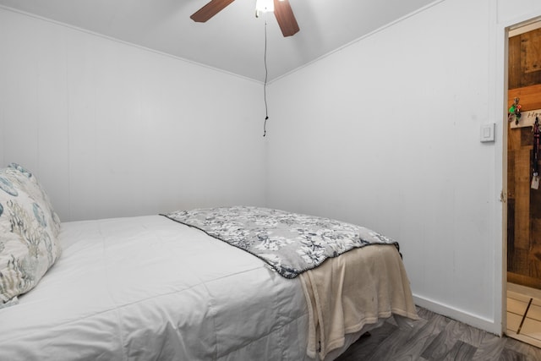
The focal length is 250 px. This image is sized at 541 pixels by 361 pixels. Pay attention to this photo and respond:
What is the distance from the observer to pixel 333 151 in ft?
8.89

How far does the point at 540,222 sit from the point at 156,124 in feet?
12.4

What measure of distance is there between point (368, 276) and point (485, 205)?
3.67ft

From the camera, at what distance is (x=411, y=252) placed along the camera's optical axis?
2117 mm

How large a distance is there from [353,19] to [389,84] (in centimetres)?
63

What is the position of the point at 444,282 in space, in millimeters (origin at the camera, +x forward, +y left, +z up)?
(1937, -1324, -780)

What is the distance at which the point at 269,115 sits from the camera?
3547mm

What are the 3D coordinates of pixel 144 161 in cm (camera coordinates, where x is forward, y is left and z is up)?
(262, 131, 20)

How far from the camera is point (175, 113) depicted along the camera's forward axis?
282 cm

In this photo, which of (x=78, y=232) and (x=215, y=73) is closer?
(x=78, y=232)

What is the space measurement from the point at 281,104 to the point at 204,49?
1147 mm

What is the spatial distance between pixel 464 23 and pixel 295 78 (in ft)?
5.64

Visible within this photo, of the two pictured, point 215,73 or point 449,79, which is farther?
point 215,73

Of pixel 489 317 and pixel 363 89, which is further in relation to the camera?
pixel 363 89

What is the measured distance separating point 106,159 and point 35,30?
1153 millimetres

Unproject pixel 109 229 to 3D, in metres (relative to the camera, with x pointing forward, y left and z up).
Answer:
(1.71, 1.09, -0.33)

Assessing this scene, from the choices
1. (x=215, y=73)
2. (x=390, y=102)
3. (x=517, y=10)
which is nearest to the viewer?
(x=517, y=10)

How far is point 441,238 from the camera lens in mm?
1944

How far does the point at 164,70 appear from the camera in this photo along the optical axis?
2736mm

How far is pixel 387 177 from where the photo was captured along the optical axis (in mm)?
2250

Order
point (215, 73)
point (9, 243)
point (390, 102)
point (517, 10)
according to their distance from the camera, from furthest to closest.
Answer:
point (215, 73) → point (390, 102) → point (517, 10) → point (9, 243)

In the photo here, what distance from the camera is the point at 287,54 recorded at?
2801mm

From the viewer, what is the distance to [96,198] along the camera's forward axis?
7.78 ft
